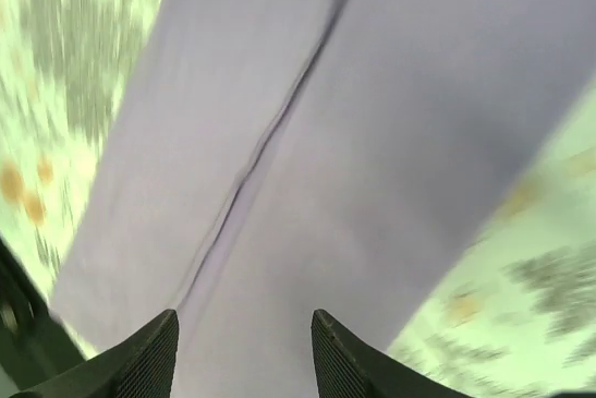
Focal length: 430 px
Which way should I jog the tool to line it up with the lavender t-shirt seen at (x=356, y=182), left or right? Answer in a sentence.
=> The side of the gripper that the lavender t-shirt seen at (x=356, y=182) is on is the right.
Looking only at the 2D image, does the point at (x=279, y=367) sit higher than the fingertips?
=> No.
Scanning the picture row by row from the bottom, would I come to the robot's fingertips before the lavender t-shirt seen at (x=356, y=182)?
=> Yes.
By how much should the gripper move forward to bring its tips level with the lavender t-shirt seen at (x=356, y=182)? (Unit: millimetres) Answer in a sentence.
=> Depth-wise, along the approach, the lavender t-shirt seen at (x=356, y=182) lies in front of the fingers by 93 millimetres.
